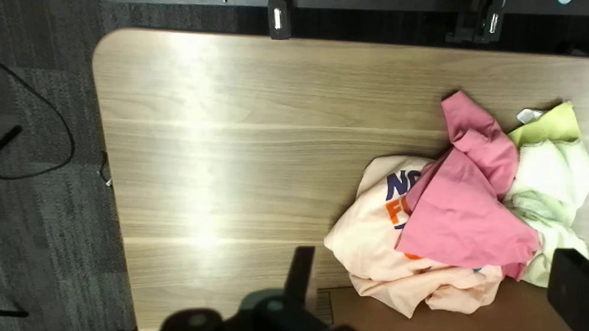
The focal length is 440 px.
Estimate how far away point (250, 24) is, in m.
1.186
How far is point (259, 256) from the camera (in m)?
0.653
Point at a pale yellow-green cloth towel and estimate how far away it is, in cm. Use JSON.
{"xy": [546, 182], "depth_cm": 59.8}
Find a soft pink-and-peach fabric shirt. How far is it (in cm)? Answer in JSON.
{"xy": [445, 224], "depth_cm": 58.3}
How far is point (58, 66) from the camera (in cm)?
119.0
